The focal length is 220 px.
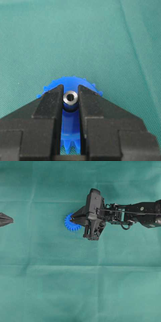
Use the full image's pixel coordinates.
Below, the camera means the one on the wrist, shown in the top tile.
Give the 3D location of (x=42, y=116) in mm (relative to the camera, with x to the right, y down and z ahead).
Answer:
(-17, 16, 96)

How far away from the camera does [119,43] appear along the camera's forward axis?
0.822 ft

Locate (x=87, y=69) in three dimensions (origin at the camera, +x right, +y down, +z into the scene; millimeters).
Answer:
(8, -12, 235)

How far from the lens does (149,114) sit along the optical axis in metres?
0.214

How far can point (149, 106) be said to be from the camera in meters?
0.218

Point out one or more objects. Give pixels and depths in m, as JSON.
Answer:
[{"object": "shaft", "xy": [70, 97], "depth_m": 0.148}, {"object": "small gear", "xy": [65, 127], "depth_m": 0.161}]

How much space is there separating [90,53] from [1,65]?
0.321 ft

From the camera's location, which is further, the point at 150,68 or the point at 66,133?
the point at 150,68

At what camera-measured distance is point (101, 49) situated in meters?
0.247

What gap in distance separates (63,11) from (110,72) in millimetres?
100

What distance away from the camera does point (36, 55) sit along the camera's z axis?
241 mm

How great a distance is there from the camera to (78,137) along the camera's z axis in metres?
0.165

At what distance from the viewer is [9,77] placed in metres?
0.228

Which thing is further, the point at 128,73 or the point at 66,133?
the point at 128,73

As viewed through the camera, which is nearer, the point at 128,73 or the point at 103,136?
the point at 103,136

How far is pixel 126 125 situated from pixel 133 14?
21.1 centimetres

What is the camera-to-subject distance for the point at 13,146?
0.077 metres

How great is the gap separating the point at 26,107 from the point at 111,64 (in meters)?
0.149
